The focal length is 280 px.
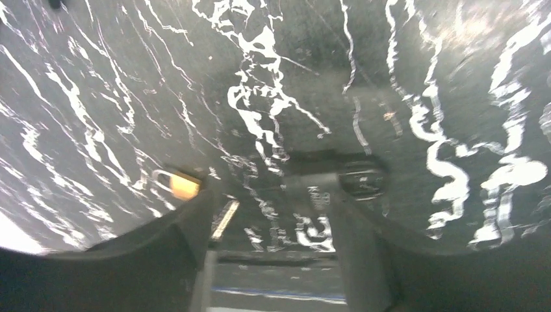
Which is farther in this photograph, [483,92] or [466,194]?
[466,194]

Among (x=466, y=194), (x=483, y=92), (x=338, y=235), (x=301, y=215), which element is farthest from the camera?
(x=301, y=215)

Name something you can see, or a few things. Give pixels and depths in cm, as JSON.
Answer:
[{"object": "small brass padlock", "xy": [181, 185], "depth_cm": 31.0}]

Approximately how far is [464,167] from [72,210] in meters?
0.523

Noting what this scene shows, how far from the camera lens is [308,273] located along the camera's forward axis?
37.4 centimetres

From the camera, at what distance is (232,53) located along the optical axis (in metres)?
0.218

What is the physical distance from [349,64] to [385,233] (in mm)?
147

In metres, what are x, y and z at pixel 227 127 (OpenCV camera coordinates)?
(-0.045, -0.029, 0.262)

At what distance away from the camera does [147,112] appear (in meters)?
0.276

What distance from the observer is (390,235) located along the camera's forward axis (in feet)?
0.272

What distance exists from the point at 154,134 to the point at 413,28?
0.817ft

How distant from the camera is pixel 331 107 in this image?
22.3 centimetres

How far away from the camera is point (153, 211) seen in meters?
0.379

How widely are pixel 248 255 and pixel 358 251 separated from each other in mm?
313

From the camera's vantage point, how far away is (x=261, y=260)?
38.5 cm

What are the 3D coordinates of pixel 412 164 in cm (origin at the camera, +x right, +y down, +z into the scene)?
(11.4, 0.4, 23.3)

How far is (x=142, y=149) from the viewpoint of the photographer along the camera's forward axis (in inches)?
12.21

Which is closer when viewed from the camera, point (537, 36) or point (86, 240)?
point (537, 36)
